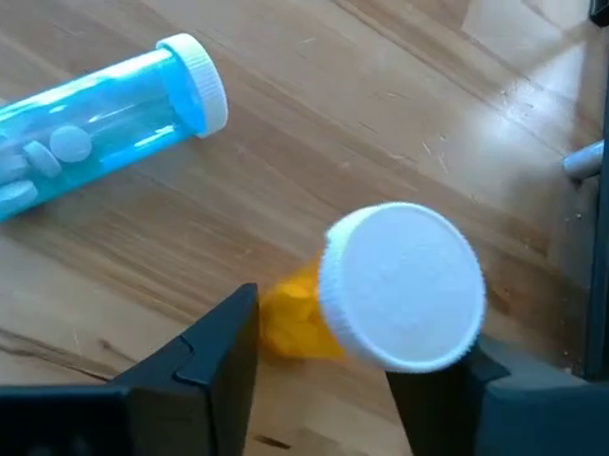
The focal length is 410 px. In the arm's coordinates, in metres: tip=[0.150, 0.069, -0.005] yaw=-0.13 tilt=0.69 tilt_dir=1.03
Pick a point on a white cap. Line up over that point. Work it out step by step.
White cap: pixel (401, 286)
Where the gripper would land: (324, 297)
Gap right in the image ≈ -0.013 m (measured in the arm's xy plane; from this camera angle, the point appears right of the landing spot)
Gap up in the image ≈ -0.004 m
Image right, in the arm's axes = (cos(yaw), sin(yaw)) = (cos(-0.13), sin(-0.13)) = (0.992, -0.130)
Image up, in the arm's axes = (-sin(yaw), cos(yaw)) = (0.130, 0.992)
Move = gap right × image right + gap up × image up = -0.013 × (0.992, -0.130) + (-0.004) × (0.130, 0.992) = (-0.013, -0.002) m
Goal = tip + move = (0.150, 0.069) + (-0.013, -0.002) = (0.137, 0.067) m
Distance to move = √((-0.013)² + (-0.002)²) = 0.013 m
Already lined up (within 0.02 m)? 0.013 < 0.02, so yes
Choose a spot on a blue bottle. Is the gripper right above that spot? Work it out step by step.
Blue bottle: pixel (29, 151)
Where the gripper would land: (324, 297)
Gap right in the image ≈ -0.073 m
Gap up in the image ≈ 0.030 m
Image right, in the arm's axes = (cos(yaw), sin(yaw)) = (cos(-0.13), sin(-0.13)) = (0.992, -0.130)
Image up, in the arm's axes = (-sin(yaw), cos(yaw)) = (0.130, 0.992)
Move = gap right × image right + gap up × image up = -0.073 × (0.992, -0.130) + 0.030 × (0.130, 0.992) = (-0.069, 0.039) m
Goal = tip + move = (0.150, 0.069) + (-0.069, 0.039) = (0.081, 0.108) m
Distance to move = √((-0.069)² + 0.039²) = 0.079 m
Lined up (within 0.02 m)? 0.079 ≥ 0.02, so no
